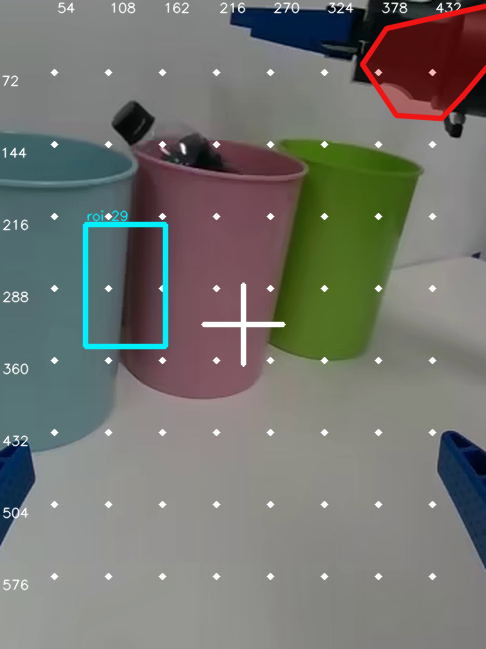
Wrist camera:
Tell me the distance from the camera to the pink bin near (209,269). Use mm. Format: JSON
{"value_mm": 441}

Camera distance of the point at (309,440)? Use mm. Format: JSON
{"value_mm": 472}

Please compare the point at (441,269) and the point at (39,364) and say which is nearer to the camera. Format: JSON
{"value": "point at (39,364)"}

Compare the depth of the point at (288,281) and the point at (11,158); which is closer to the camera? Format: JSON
{"value": "point at (11,158)"}

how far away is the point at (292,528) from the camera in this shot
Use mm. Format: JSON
{"value_mm": 380}

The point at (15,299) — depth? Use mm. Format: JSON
{"value_mm": 358}

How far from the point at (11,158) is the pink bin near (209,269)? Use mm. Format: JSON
{"value_mm": 190}

